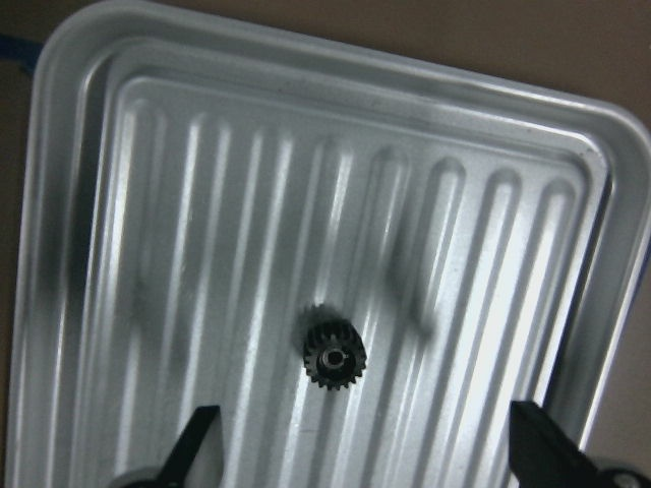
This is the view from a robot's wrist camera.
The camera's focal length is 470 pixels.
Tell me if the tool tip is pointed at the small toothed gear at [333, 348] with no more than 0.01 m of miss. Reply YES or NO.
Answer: NO
